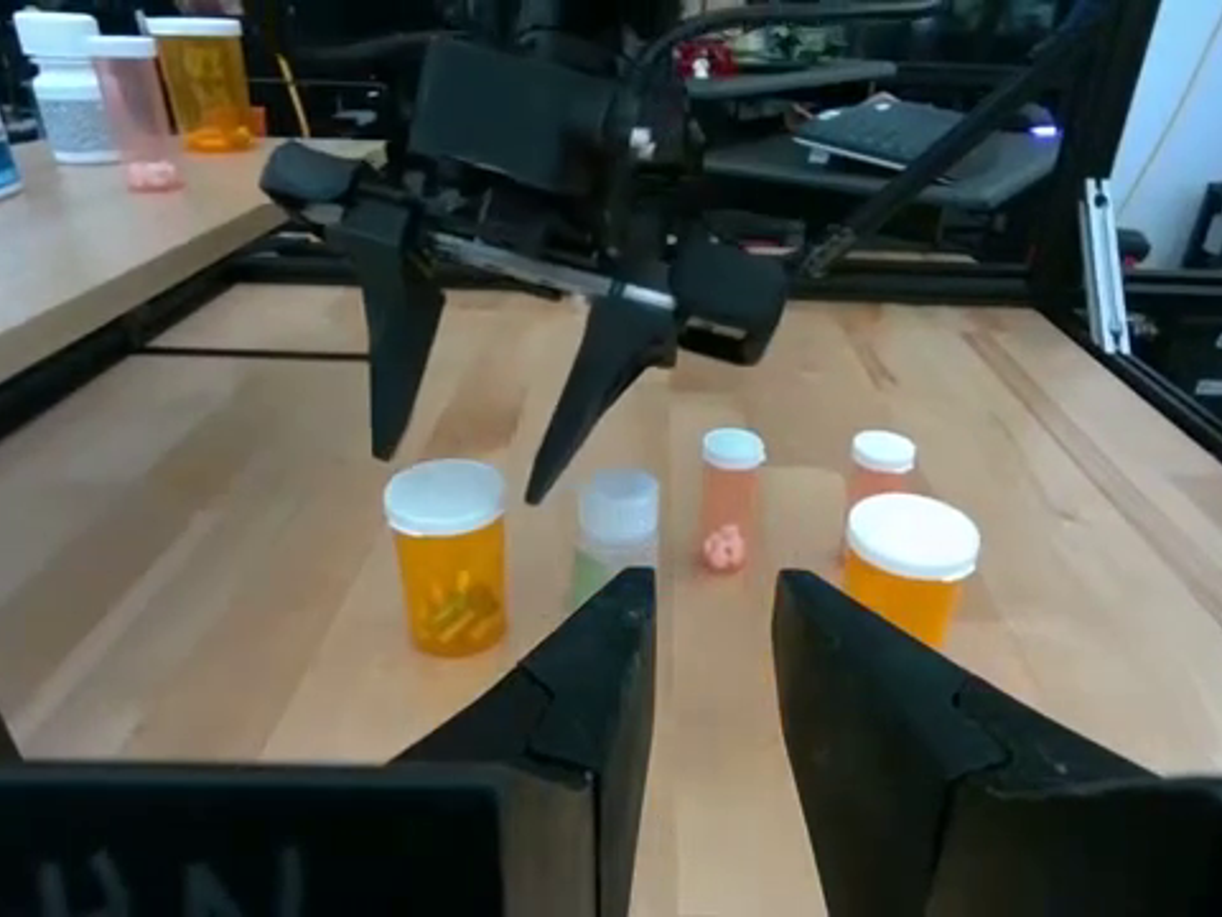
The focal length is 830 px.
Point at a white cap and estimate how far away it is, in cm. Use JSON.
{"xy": [910, 533], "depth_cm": 28.5}
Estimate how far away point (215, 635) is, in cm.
32.0
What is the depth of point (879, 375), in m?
0.56
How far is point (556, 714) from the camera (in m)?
0.07
